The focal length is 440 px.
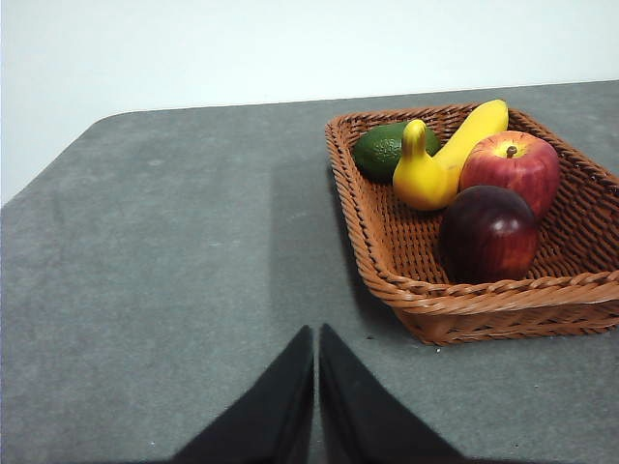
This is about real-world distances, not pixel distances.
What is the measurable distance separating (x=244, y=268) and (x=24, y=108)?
1.808ft

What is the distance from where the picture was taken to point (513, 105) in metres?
0.642

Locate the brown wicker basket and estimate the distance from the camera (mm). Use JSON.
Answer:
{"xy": [484, 303], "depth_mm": 215}

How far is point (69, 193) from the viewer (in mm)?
460

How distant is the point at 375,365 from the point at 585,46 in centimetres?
68.8

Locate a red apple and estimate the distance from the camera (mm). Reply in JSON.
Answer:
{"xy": [512, 169], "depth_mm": 311}

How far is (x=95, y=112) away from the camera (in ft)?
2.239

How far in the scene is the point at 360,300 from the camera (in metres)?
0.306

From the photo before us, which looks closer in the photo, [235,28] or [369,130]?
[369,130]

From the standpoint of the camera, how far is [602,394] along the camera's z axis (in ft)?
0.777

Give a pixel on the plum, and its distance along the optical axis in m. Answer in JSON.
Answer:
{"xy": [490, 233], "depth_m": 0.263}

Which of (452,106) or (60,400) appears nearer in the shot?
(60,400)

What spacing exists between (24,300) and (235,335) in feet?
0.541

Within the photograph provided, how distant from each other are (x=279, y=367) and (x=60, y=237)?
1.200ft

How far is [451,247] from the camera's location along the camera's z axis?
0.283 meters

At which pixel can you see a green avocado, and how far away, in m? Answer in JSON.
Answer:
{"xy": [386, 149], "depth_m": 0.405}

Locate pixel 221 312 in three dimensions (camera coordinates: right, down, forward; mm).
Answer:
(-66, 55, 301)

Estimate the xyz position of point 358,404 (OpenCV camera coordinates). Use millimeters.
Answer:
(8, 32, 81)

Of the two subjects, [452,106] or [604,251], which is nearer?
[604,251]

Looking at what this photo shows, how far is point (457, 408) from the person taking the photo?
0.767 ft

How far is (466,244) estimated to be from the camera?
272mm
